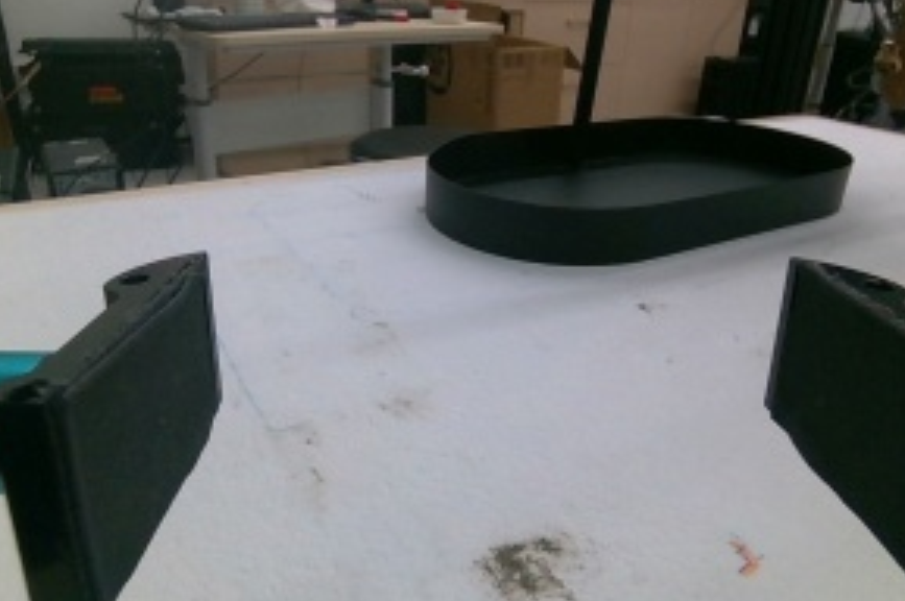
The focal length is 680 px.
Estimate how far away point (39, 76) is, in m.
2.132
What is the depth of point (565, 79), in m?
2.368
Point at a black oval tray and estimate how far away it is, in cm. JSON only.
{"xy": [640, 186], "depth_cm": 47.9}
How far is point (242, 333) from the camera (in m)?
0.275
